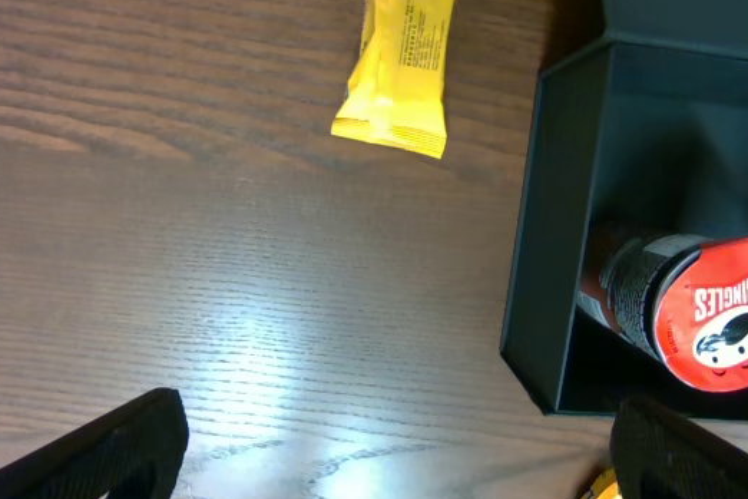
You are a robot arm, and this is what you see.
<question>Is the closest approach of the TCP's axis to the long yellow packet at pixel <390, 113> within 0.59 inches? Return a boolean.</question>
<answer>false</answer>
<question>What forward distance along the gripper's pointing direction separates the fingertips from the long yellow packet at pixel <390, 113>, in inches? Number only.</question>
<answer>7.7</answer>
